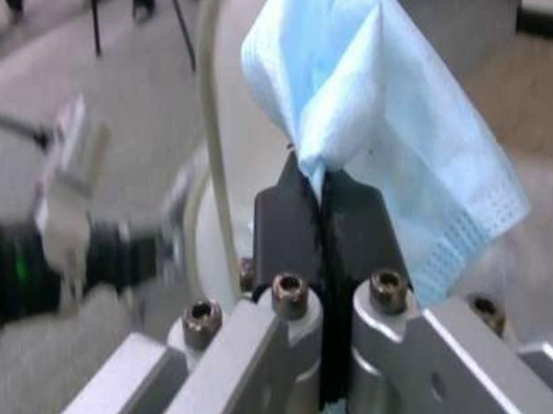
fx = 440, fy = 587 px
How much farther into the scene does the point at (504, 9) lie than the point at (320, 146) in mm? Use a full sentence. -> Subtracting the depth of the point at (320, 146) from that of the point at (504, 9) gives 884 millimetres.
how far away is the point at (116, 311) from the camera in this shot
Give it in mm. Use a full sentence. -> From where the picture was taken, the point at (116, 311) is about 822 millimetres away.
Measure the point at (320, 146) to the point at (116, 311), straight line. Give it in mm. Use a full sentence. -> Taking depth into account, the point at (320, 146) and the point at (116, 311) are 781 millimetres apart.
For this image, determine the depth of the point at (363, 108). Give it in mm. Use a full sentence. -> The camera is separated from the point at (363, 108) by 124 millimetres.
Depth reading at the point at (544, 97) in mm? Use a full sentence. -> From the look of it, the point at (544, 97) is 780 millimetres from the camera.
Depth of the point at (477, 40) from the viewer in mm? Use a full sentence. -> Looking through the camera, the point at (477, 40) is about 963 millimetres away.
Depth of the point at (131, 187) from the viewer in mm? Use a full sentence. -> The point at (131, 187) lies at roughly 1060 millimetres from the camera.
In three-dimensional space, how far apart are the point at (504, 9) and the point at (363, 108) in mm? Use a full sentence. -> Between the point at (504, 9) and the point at (363, 108), the distance is 1072 millimetres.
